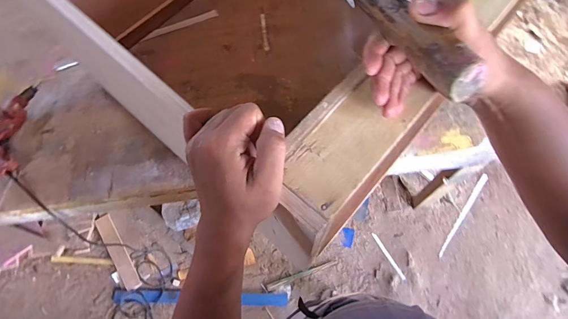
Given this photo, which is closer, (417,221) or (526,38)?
(417,221)

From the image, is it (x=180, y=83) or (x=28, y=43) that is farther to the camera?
(x=28, y=43)

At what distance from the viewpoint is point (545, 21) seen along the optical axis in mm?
1830

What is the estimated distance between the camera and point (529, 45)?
177.0cm

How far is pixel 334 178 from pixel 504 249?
1405 millimetres

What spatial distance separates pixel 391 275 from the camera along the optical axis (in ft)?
4.566

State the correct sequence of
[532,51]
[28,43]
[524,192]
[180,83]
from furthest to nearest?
[532,51] > [28,43] > [180,83] > [524,192]

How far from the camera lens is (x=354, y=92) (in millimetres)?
352

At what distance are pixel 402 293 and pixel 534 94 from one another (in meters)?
1.264

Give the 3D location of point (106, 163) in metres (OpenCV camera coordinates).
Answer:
(-0.466, 0.011, 0.858)

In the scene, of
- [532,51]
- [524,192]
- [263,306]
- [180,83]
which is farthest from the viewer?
[532,51]

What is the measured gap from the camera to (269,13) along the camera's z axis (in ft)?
3.486

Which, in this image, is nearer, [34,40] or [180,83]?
[180,83]

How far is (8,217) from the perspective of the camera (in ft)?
2.670

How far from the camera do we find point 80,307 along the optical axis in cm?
144.3

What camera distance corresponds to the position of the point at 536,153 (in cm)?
31.4

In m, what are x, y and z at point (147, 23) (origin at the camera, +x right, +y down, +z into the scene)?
(-0.404, -0.404, 0.968)

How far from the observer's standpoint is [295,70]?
0.961m

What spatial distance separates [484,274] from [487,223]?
0.211 m

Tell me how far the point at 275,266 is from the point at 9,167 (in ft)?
3.323

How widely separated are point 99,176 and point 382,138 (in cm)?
76.4

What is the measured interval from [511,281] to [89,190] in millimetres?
1556

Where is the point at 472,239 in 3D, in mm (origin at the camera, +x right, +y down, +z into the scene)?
(809, 343, 1399)
